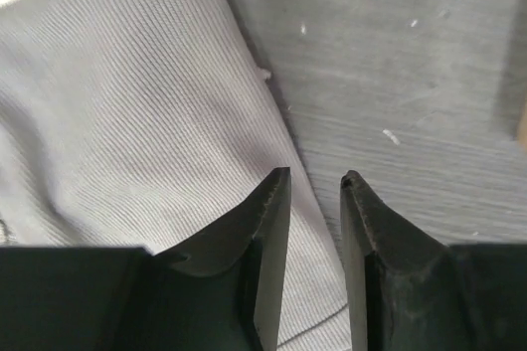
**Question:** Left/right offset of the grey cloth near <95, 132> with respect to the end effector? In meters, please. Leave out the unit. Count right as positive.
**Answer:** -0.088

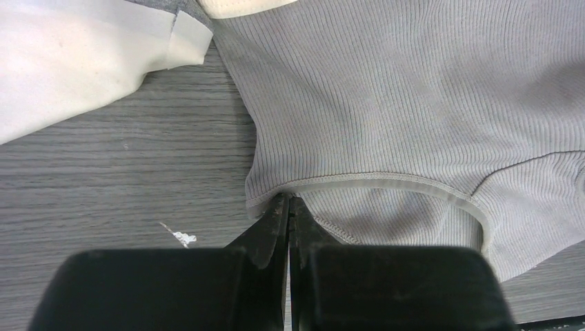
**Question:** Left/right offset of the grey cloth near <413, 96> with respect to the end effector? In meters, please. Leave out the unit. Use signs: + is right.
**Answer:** 0.061

